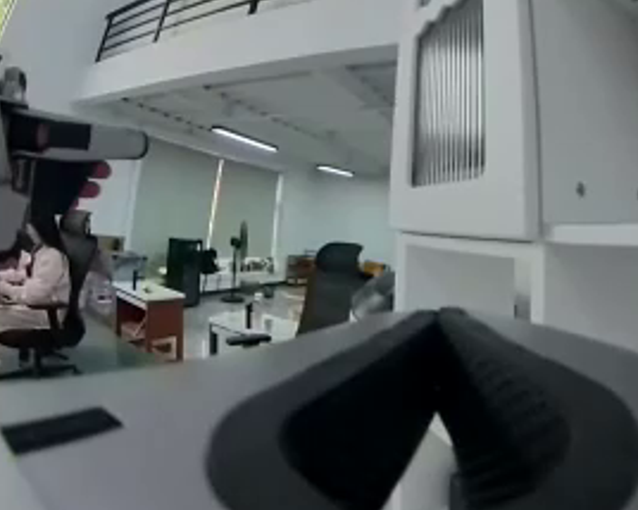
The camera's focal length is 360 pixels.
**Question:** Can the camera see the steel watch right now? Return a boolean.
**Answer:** False

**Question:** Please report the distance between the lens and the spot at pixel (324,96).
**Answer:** 10.9 ft

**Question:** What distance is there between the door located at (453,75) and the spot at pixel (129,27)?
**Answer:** 16.4 ft

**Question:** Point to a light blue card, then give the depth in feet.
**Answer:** I can't spot any light blue card.

